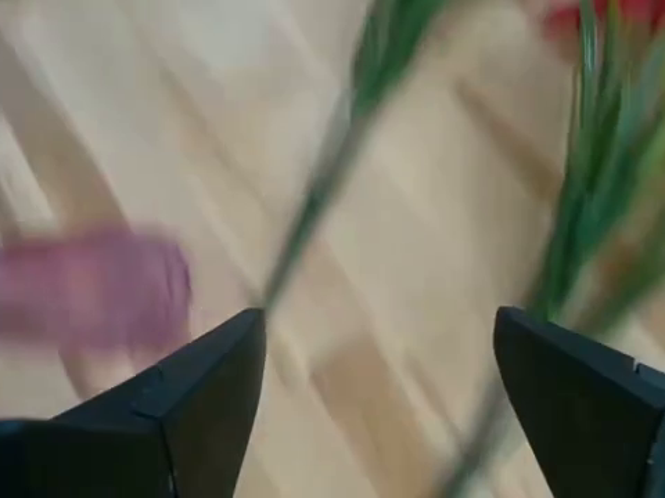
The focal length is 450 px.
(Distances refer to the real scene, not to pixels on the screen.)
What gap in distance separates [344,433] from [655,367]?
13.5 cm

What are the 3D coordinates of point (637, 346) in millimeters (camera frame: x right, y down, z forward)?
(123, 39, 177)

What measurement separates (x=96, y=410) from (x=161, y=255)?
0.663 feet

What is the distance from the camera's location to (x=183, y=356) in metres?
0.08

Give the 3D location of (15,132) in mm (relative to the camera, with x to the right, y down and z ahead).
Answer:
(-207, -76, 296)

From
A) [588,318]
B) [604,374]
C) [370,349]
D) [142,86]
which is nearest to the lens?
[604,374]

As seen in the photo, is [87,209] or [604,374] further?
[87,209]

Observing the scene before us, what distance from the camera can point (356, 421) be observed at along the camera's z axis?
0.21 m

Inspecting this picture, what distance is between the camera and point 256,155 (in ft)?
0.78

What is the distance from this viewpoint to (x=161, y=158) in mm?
256

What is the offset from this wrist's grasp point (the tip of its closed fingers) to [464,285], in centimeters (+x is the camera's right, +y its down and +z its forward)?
(4.6, -0.2, 9.1)

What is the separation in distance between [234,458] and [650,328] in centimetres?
17.1

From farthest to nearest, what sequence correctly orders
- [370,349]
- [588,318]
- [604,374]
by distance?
[370,349], [588,318], [604,374]

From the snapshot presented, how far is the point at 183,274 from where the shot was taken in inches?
9.65

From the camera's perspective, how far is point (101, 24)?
277 millimetres

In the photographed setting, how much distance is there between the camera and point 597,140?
0.587 feet

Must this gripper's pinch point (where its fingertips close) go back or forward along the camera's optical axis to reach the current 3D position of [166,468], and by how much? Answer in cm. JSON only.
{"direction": "back", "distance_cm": 4.9}

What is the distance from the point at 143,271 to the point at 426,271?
15.7 cm

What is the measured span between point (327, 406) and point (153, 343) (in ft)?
0.34

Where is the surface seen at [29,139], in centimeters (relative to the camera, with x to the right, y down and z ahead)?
(-19.5, -7.1, 29.2)

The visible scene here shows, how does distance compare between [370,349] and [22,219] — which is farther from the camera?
[22,219]

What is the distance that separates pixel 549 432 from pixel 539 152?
14.3cm

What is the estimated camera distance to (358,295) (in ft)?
0.70

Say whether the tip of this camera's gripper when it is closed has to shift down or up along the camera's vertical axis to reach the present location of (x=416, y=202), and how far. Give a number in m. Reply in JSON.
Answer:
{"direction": "up", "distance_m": 0.040}

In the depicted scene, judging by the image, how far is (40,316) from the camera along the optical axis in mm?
278

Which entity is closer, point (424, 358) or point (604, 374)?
point (604, 374)

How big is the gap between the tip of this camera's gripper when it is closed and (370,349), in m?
0.11
